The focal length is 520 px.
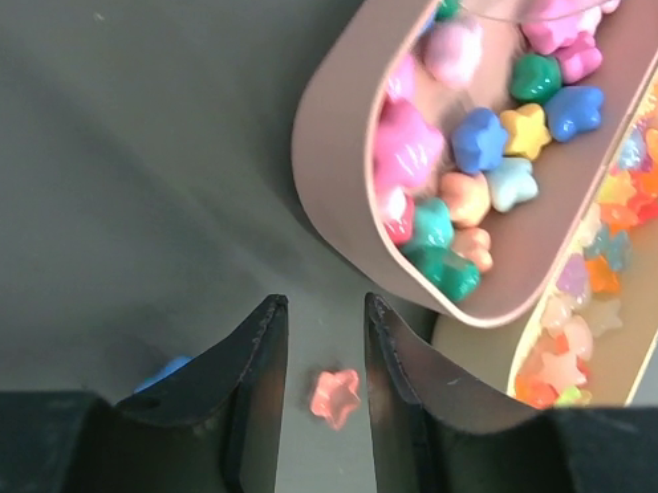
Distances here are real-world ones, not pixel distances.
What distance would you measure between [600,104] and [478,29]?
6.1cm

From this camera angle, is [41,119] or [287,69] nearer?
[41,119]

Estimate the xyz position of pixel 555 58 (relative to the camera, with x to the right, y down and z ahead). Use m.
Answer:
(0.092, -0.076, 0.209)

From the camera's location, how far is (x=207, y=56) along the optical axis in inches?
5.57

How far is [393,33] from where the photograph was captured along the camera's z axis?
13.3 cm

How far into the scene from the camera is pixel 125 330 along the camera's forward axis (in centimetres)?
14.0

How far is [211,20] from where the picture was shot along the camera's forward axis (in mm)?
141

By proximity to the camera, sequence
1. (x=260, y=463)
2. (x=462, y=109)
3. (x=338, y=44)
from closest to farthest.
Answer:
(x=260, y=463), (x=338, y=44), (x=462, y=109)

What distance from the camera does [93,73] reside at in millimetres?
126

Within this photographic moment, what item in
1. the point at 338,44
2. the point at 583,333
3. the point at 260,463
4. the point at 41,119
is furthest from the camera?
the point at 583,333

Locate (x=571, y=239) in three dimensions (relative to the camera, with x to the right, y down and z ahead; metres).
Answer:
(0.087, -0.003, 0.186)

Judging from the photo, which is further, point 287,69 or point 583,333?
point 583,333

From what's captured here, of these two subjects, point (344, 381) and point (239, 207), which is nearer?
point (239, 207)

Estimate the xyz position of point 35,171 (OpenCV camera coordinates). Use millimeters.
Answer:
(-70, -18, 122)

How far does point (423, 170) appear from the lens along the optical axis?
13.9cm

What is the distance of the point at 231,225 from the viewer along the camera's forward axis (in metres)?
0.154

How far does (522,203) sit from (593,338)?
10.1 centimetres

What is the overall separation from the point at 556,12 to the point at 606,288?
0.455 ft

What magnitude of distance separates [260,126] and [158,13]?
0.041m

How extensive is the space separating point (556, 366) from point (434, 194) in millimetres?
114

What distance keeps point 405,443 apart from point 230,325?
0.328ft

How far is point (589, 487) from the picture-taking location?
0.031 m

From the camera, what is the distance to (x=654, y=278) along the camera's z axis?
25.8 cm
